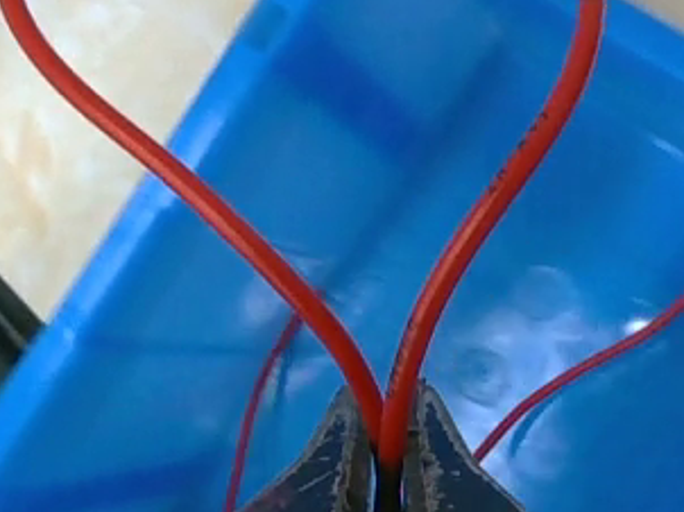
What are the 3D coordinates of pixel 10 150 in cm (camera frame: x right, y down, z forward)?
(-12.9, -4.1, 36.1)

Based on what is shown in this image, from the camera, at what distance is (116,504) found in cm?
26.9

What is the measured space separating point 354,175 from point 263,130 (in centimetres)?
6.1

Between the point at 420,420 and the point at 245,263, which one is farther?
the point at 245,263

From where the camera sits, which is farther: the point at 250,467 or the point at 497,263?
the point at 250,467

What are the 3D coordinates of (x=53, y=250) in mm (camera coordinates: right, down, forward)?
(-109, -2, 348)

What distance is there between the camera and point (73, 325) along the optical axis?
0.683ft

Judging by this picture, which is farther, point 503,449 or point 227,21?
point 227,21

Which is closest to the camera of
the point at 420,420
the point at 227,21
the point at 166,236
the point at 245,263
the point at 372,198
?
the point at 420,420

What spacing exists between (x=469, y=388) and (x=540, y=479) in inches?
1.42

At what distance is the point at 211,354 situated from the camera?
266 mm

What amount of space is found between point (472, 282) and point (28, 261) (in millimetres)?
174

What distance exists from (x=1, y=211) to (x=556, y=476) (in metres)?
0.23

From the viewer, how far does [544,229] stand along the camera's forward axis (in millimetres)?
282

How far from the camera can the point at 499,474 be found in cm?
27.6

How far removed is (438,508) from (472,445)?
0.20 metres

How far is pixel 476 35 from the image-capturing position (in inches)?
10.95

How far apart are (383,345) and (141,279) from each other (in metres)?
0.11

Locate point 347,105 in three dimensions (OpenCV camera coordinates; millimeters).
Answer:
(2, -40, 239)

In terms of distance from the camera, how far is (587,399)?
10.61 inches

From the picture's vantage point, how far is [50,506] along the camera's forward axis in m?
0.24

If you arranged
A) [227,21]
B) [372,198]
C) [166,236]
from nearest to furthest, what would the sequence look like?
1. [166,236]
2. [372,198]
3. [227,21]

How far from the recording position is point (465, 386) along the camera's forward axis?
285mm
